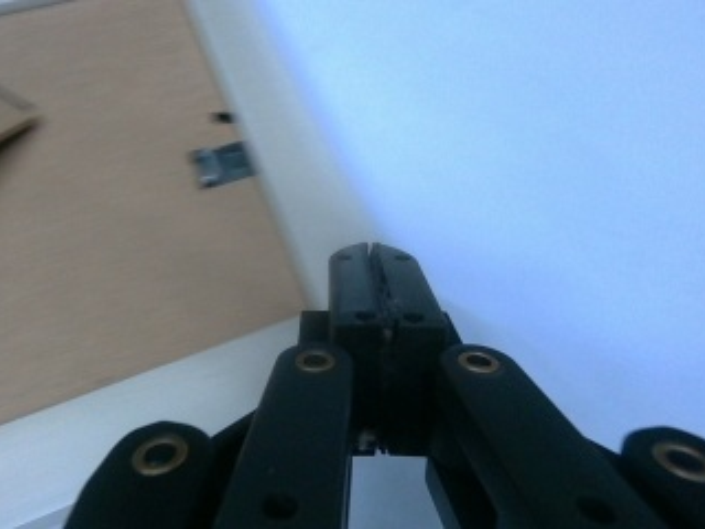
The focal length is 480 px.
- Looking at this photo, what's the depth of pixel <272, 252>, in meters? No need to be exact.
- around 0.14 m
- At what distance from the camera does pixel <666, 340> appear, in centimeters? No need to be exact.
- around 15 cm
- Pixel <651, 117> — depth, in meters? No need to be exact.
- around 0.20 m
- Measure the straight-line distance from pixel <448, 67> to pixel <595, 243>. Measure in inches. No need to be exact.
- around 4 in
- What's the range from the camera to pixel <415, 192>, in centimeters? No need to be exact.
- around 17 cm
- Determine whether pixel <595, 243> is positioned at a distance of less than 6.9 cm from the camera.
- no
